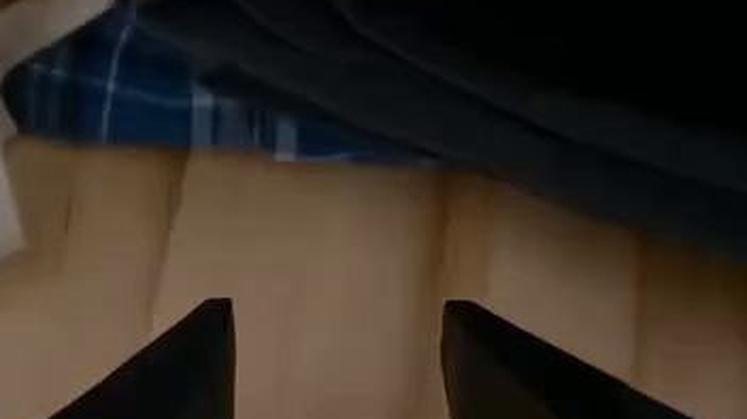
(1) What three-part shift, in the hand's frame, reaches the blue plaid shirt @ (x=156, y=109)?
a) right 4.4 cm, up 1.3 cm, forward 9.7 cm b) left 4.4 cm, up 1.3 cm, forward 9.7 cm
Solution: b
